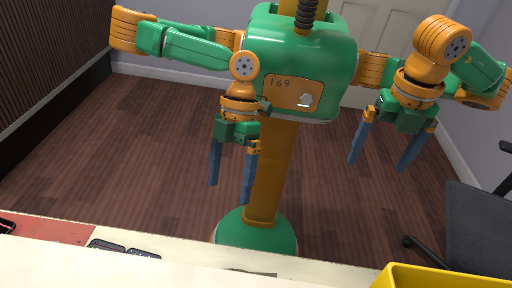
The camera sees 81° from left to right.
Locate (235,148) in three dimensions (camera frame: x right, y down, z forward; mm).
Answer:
(-137, 30, 2018)

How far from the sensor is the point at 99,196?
1.603m

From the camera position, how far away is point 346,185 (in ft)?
6.164

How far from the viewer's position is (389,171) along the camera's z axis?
6.644ft

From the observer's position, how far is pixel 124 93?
7.714 feet

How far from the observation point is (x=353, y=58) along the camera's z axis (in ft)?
2.079

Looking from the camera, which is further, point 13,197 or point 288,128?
point 13,197

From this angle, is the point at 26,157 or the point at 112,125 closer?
the point at 26,157

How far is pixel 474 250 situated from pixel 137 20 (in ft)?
4.115

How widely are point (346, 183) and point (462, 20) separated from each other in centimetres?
137.6

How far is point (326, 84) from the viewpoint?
0.665 metres

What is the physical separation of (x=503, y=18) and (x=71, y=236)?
2.525 metres

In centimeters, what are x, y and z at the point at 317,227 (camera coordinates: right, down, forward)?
(32.9, 44.7, 161.6)

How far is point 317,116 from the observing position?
729 mm

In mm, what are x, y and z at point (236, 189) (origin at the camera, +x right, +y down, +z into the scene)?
(-113, 263, 1750)

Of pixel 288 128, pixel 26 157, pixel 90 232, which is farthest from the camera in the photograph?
pixel 26 157

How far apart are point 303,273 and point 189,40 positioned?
50.6 cm

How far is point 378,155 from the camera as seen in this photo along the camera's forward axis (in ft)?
7.022

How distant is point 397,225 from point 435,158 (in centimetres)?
79.7

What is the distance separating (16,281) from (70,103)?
86.91 inches

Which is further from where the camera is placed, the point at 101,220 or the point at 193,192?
the point at 193,192

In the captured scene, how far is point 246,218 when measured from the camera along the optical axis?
1.327 metres

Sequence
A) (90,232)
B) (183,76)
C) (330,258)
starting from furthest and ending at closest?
(183,76) > (330,258) > (90,232)
